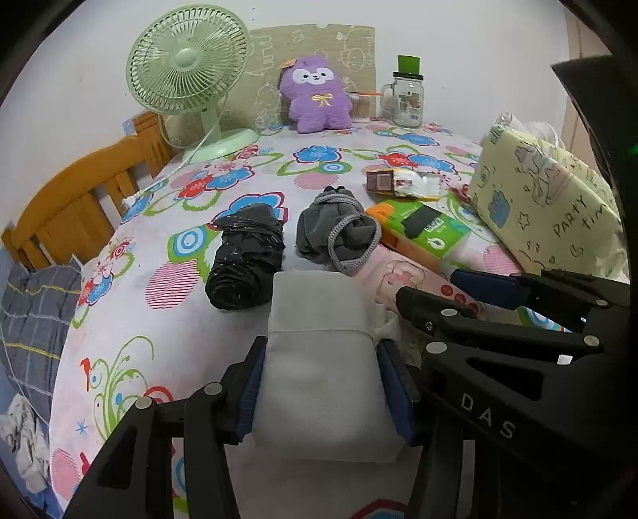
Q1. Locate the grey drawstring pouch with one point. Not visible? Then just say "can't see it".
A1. [335, 232]

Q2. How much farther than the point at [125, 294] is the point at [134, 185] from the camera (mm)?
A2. ~323 millimetres

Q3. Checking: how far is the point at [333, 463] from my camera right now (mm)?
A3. ~92 millimetres

